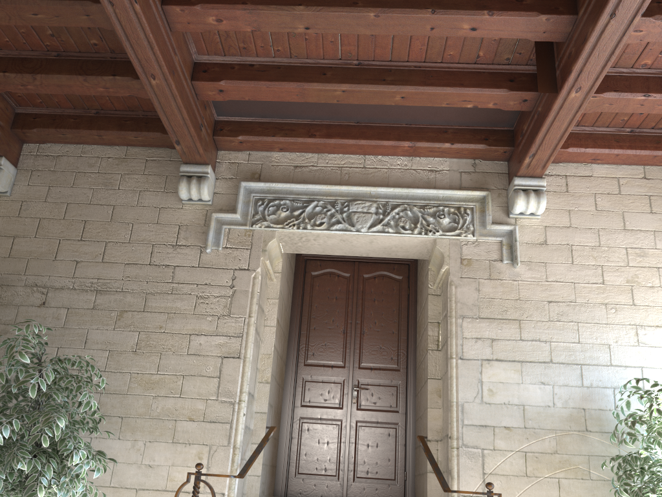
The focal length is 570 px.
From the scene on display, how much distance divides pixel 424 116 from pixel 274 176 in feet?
3.70

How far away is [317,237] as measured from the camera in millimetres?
4025

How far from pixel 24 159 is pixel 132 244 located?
3.70ft

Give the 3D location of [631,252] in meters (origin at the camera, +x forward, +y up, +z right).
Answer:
(3.82, 0.15, 2.01)

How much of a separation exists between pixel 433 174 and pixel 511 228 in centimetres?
66

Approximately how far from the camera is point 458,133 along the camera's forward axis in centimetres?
397

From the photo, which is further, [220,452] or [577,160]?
[577,160]

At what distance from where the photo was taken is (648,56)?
10.8 feet

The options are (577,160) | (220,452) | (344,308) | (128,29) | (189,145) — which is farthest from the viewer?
(344,308)

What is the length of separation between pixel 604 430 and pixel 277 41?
3.02m

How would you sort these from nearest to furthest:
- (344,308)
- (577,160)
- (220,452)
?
(220,452) → (577,160) → (344,308)

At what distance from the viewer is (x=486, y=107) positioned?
139 inches

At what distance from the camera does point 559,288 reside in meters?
3.75

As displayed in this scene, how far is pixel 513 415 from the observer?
11.4 ft

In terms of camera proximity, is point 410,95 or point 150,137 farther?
point 150,137

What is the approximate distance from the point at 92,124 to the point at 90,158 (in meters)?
0.25

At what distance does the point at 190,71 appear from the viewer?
136 inches

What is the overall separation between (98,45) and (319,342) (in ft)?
9.05

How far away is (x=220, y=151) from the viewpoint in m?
4.20

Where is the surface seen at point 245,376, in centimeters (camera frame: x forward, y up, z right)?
(362, -64, -54)

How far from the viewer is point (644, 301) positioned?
12.1ft

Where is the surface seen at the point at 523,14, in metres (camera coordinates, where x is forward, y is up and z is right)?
(2.85, 1.30, 0.96)
